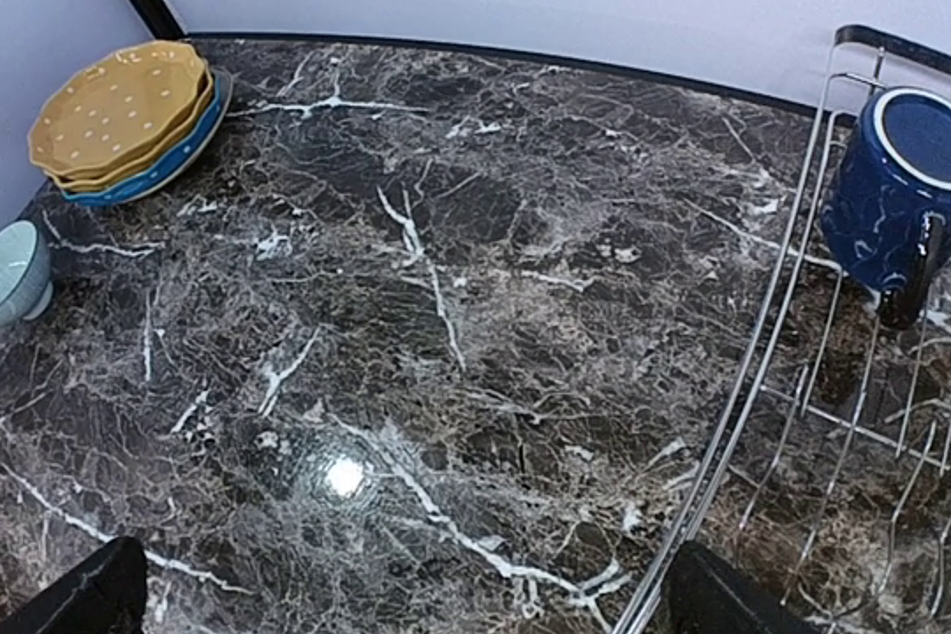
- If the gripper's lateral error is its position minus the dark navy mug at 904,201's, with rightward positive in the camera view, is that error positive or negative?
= negative
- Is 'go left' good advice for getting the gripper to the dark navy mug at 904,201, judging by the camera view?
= no
